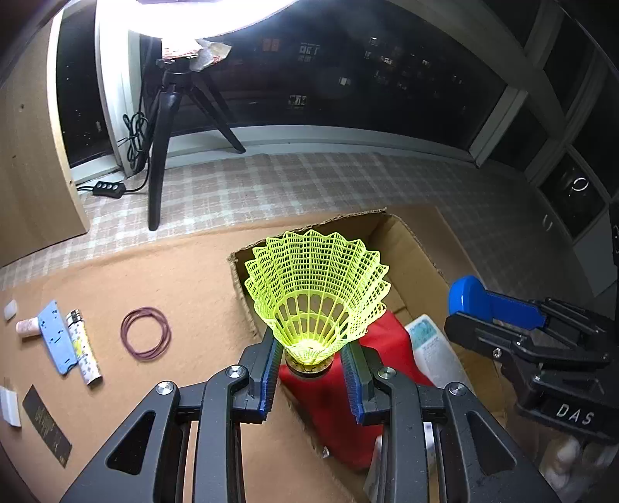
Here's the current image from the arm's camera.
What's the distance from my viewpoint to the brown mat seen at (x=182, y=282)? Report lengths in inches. Estimated at 8.3 in.
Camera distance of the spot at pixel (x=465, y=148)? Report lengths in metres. About 0.580 m.
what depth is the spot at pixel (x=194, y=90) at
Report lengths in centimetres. Close to 19.5 cm.
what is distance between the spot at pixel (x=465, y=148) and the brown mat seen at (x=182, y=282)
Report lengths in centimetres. Straight line: 82.3 cm.
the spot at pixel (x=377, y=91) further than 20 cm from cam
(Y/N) Y.
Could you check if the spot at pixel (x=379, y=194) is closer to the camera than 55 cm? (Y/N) Y.
